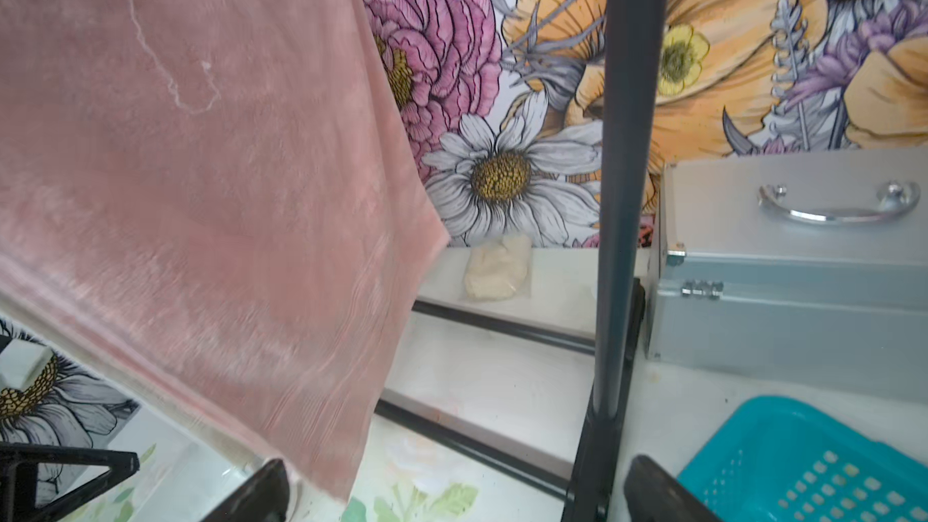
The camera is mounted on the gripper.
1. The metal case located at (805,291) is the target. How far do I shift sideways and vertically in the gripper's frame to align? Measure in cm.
The in-plane displacement from the gripper axis to the metal case located at (805,291) amounts to 29.2 cm right and 5.0 cm down.
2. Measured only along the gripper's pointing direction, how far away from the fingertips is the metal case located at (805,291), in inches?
Close to 7.5 in.
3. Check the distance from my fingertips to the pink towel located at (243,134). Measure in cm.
25.0 cm, roughly.
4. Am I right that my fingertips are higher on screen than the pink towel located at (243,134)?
No.
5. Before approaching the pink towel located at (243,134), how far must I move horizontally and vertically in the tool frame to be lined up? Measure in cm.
The sideways and vertical offset from the gripper's axis to the pink towel located at (243,134) is 15.0 cm left and 6.4 cm up.
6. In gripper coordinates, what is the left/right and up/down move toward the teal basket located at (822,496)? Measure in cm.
Move the gripper 28.1 cm right and 17.0 cm down.
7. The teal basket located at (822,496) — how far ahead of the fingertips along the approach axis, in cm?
It's 10.4 cm.
